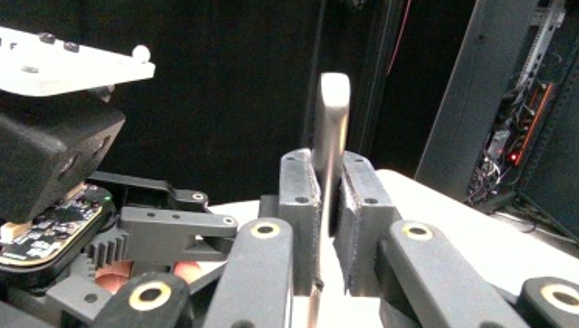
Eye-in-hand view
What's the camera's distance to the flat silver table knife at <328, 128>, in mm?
Roughly 88 mm from the viewpoint.
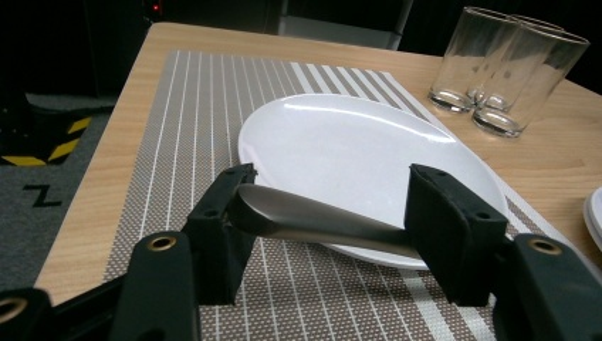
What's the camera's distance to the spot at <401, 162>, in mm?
Roughly 336 mm from the viewpoint.
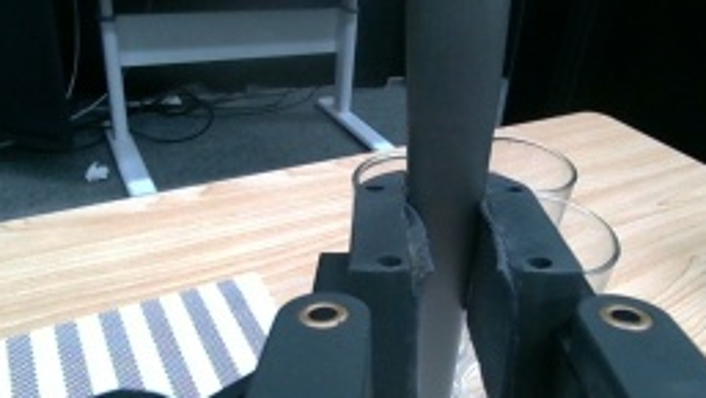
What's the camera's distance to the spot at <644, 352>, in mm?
Roughly 65 mm from the viewpoint.
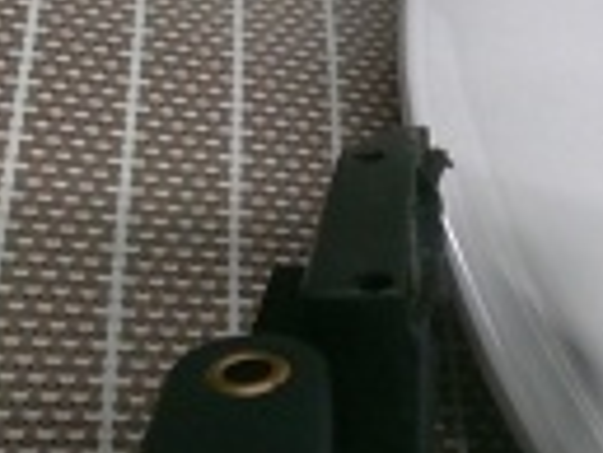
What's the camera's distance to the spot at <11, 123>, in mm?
Roughly 158 mm from the viewpoint.
